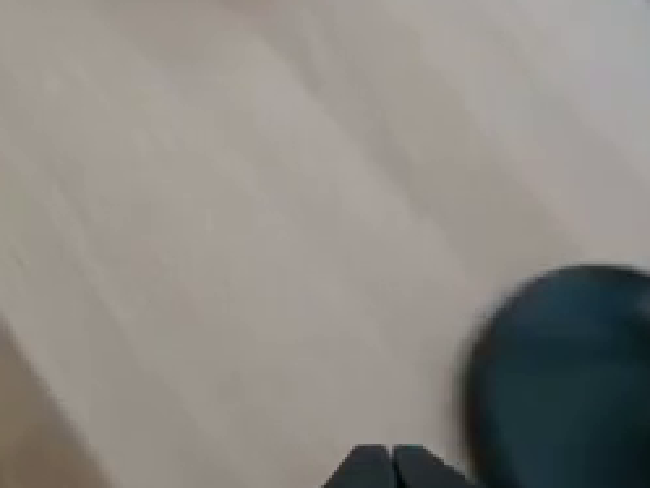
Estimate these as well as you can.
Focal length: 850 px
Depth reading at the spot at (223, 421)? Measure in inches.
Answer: Approximately 5 inches.
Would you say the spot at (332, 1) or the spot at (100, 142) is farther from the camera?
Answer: The spot at (332, 1) is farther.
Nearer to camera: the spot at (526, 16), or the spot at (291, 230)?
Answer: The spot at (291, 230) is closest.
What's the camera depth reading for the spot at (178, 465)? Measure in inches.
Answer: It's about 4 inches away.
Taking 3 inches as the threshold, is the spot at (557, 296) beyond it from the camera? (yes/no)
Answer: yes
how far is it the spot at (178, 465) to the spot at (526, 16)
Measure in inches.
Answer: Close to 6 inches.
